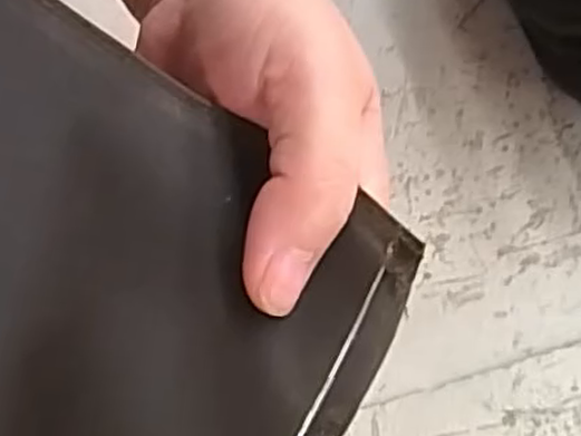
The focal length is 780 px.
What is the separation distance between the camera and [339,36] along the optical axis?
0.185 metres

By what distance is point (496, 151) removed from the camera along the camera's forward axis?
32.4 cm

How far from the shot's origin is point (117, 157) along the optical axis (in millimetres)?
186

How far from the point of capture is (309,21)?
18.1 centimetres

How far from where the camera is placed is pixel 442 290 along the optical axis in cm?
30.2

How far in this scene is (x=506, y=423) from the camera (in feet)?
0.924

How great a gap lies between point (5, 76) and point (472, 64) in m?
0.221

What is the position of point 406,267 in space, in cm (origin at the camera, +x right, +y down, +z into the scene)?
(2.6, 1.0, 17.7)

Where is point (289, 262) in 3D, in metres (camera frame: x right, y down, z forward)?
(0.000, 0.009, 0.173)

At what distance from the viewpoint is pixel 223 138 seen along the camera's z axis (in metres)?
0.192

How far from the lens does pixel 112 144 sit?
186mm

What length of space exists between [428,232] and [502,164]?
0.044m

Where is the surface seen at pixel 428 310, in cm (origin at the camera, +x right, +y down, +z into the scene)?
(5.2, 3.4, 30.1)

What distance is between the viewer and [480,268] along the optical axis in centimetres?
30.4
